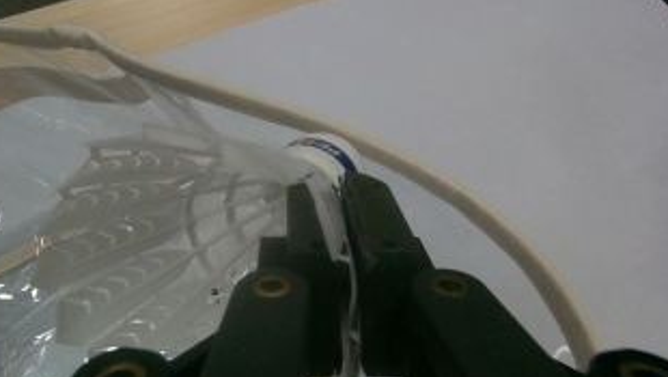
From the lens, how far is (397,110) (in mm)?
419

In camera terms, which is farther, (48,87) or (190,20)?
(190,20)

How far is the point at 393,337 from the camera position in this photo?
80 millimetres

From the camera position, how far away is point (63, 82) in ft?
0.652

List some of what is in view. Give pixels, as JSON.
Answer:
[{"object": "white feather shuttlecock", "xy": [188, 192]}]

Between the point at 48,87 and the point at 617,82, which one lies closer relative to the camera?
the point at 48,87

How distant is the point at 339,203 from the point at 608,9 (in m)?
0.568

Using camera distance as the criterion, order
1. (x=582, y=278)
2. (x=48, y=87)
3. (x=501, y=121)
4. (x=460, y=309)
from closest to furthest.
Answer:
1. (x=460, y=309)
2. (x=48, y=87)
3. (x=582, y=278)
4. (x=501, y=121)

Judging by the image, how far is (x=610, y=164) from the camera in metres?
0.458

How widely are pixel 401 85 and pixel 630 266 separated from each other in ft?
0.807

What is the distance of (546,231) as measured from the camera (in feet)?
1.340

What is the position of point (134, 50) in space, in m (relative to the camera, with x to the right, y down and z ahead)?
(-0.175, -0.121, 0.392)

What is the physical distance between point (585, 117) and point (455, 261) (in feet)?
0.715

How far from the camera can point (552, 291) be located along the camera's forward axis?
0.446 feet

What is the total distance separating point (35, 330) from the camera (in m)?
0.278

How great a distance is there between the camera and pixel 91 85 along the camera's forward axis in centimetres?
19.5

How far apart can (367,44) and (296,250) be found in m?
0.388

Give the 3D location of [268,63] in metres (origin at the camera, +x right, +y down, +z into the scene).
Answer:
(-0.058, -0.109, 0.403)
